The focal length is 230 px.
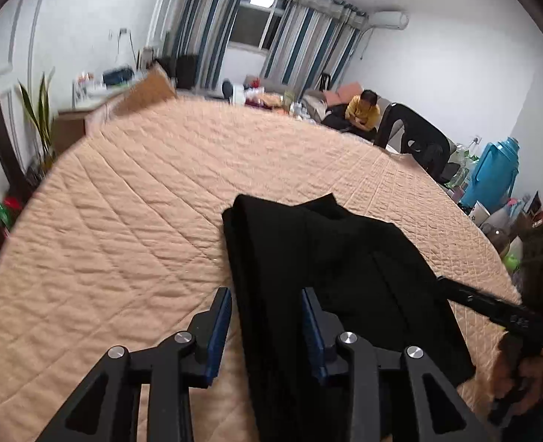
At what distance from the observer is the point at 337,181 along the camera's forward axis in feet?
1.086

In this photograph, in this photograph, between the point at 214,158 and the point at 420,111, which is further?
the point at 420,111

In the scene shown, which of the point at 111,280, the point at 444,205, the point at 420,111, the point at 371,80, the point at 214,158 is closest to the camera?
the point at 111,280

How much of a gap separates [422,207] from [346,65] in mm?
4296

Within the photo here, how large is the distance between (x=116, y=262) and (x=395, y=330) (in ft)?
0.688

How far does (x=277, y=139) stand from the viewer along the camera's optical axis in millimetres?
380

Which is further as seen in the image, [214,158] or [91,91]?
[91,91]

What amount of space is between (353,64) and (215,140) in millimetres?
4382

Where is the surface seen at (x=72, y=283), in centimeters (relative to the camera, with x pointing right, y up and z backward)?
(-13.4, -4.0, -10.7)

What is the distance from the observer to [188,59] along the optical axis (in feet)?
9.053

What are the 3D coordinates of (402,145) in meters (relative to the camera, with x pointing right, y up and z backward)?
(0.477, 0.280, -0.702)

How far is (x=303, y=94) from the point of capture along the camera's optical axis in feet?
11.113

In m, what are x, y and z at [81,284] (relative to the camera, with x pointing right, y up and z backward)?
(-0.128, -0.041, -0.110)

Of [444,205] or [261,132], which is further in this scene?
[444,205]

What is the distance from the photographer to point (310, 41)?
3.086 meters

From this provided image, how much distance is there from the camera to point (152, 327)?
0.370 feet

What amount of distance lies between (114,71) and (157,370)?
7.496 ft

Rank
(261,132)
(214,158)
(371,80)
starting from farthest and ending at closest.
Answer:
(371,80)
(261,132)
(214,158)

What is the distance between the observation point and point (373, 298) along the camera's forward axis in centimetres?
15.6

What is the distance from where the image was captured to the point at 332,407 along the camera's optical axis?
0.095 m

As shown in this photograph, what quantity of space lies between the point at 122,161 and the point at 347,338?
0.867ft

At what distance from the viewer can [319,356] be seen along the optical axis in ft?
0.235

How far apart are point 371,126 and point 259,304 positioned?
2463mm
